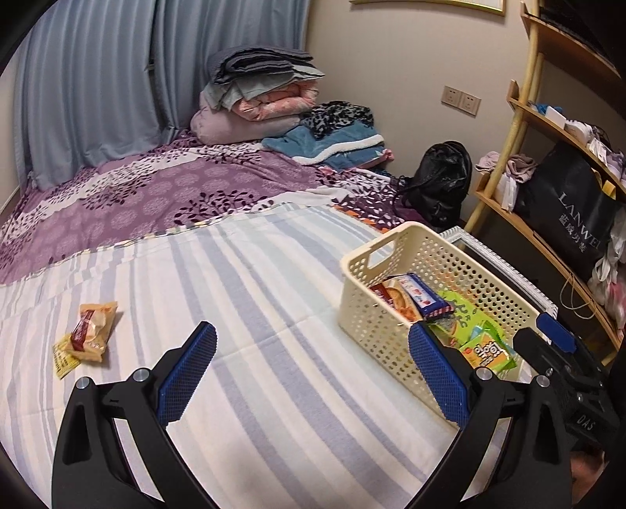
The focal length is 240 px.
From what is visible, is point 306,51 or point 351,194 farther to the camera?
point 306,51

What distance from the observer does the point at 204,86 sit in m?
1.063

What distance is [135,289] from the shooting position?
32.6 cm

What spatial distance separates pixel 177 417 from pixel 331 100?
1555 mm

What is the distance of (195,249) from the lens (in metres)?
0.434

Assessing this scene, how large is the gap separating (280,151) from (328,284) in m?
0.863

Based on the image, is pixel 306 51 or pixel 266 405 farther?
pixel 306 51

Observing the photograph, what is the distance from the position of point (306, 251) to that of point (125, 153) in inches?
47.63

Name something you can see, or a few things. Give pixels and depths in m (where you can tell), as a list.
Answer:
- loose snack packet (91,331)
- striped bed cover (254,313): 0.323 m
- basket (375,313): 0.244 m

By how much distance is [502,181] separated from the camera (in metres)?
0.489

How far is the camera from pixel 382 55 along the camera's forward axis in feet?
2.818

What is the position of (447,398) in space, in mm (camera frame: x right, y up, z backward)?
(50, -52, -67)

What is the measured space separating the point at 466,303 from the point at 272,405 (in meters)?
0.311

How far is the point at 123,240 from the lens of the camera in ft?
1.668

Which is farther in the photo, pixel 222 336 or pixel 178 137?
pixel 178 137

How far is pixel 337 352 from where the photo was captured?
0.289 meters

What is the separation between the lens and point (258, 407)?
222 mm

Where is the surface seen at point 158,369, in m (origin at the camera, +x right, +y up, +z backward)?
(-0.056, -0.041, -0.069)
